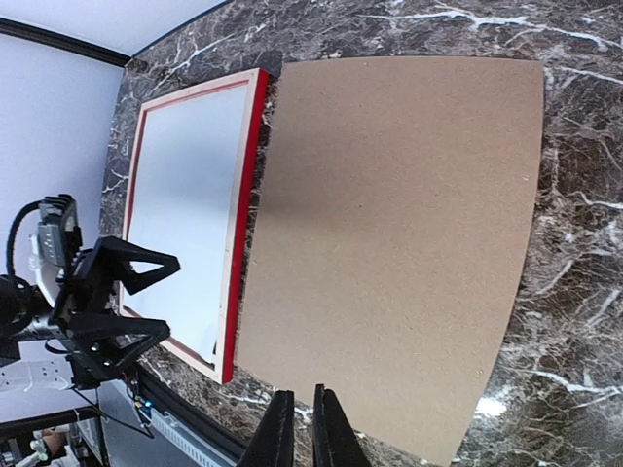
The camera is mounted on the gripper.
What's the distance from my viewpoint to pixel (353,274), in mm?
337mm or so.
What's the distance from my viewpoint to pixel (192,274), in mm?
485mm or so.
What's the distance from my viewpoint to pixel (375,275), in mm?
323mm or so.
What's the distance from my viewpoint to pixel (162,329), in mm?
236mm or so.
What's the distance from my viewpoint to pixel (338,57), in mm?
356mm or so.
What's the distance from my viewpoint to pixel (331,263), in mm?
353mm or so.
